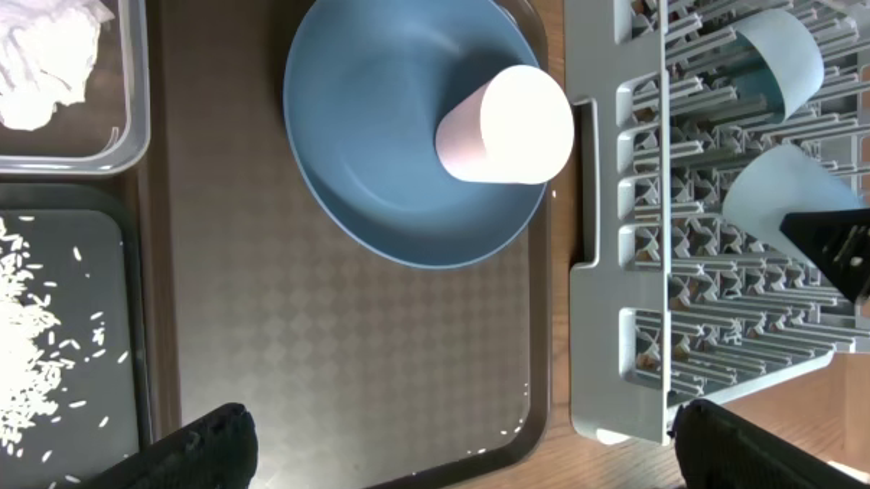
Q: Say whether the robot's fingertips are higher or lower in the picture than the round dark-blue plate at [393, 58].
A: lower
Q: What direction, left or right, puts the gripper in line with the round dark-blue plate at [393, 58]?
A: left
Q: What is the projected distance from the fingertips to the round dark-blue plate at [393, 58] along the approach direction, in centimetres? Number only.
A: 30.4
